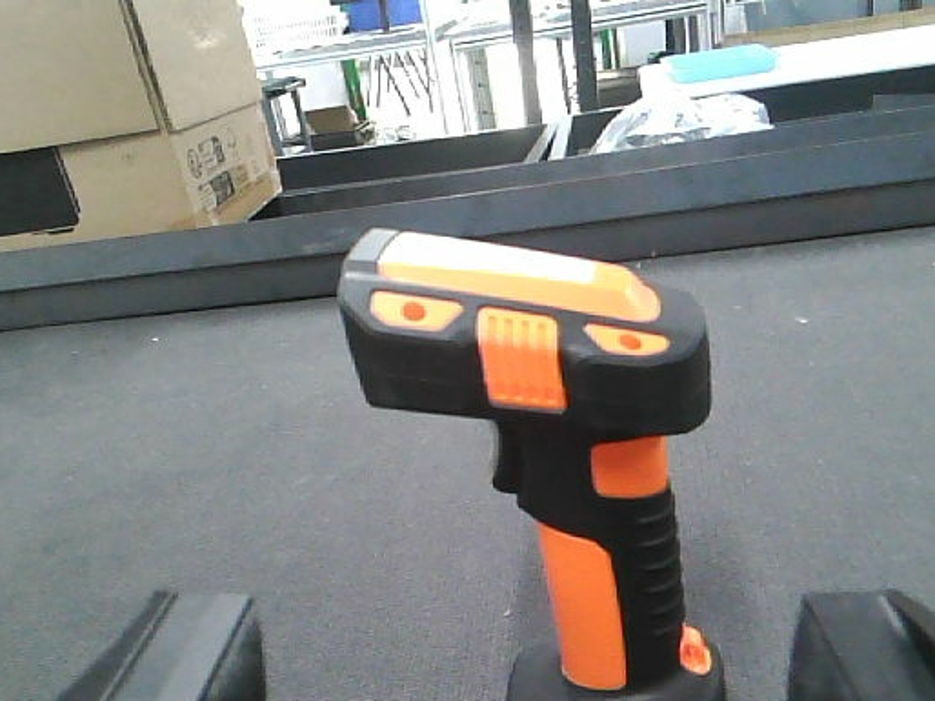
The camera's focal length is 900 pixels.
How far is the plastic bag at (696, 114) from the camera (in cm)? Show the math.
Physical span: about 27.2 cm
Opposite edges: (607, 127), (765, 105)
Span in the image = sqrt((765 - 607)^2 + (127 - 105)^2) = 160 px
Distance = focal length * physical span / span in the image = 900 * 27.2 / 160 = 153.0 cm
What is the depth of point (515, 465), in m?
0.283
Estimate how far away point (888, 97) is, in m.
1.557
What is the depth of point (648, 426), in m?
0.251
